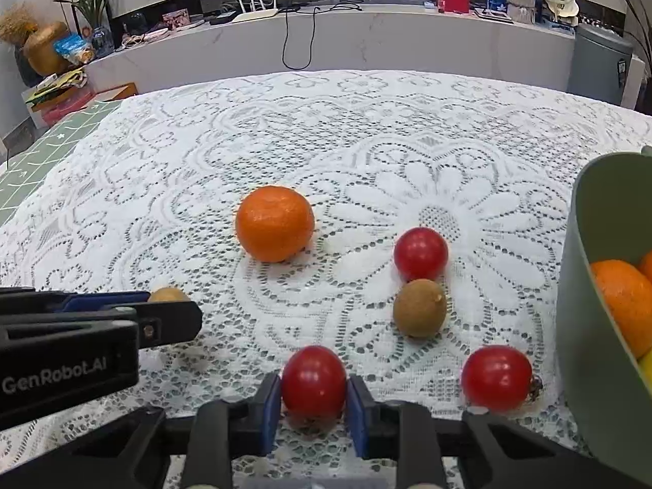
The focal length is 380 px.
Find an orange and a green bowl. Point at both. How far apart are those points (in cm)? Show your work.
Orange: at (275, 223), depth ≈ 20.6 cm
Green bowl: at (590, 308), depth ≈ 10.2 cm
Difference in the image plane ≈ 12.1 cm
Depth difference = 20.6 − 10.2 = 10.4 cm
Total distance = √(difference in the image plane² + depth difference²) = √(12.1² + 10.4²) = 16.0 cm
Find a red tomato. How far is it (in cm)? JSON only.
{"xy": [314, 381], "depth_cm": 13.9}
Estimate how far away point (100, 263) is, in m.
0.257
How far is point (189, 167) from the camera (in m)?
0.325
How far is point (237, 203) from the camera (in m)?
0.279
